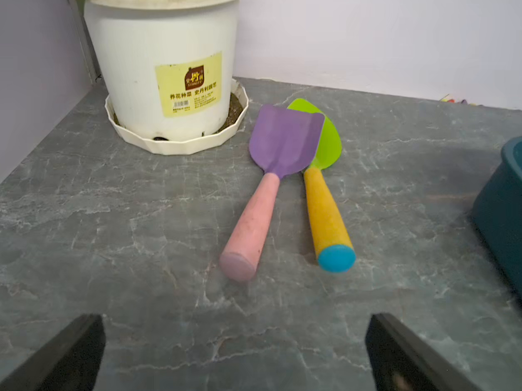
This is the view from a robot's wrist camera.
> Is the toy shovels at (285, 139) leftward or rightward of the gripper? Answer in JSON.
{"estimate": "right"}
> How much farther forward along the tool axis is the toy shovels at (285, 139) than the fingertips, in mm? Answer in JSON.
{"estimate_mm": 221}
